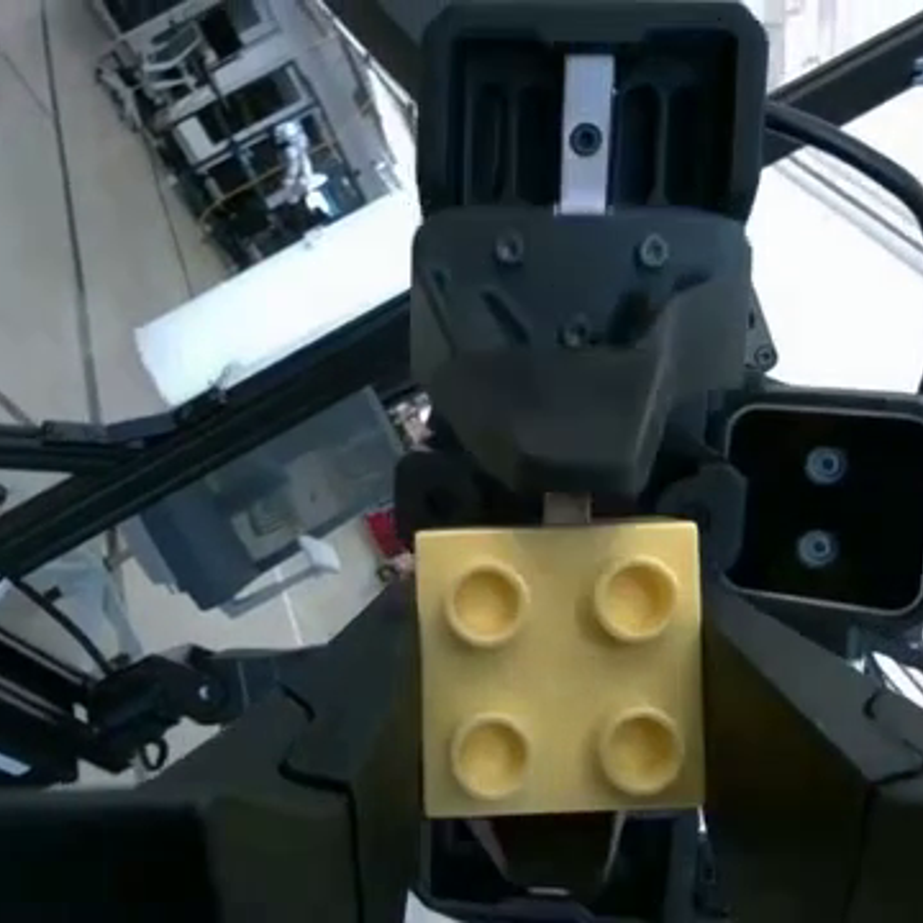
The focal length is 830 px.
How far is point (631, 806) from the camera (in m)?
0.09
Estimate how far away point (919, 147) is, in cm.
278.1
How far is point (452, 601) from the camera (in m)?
0.09
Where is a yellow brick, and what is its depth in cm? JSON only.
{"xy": [560, 603], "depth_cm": 9.3}
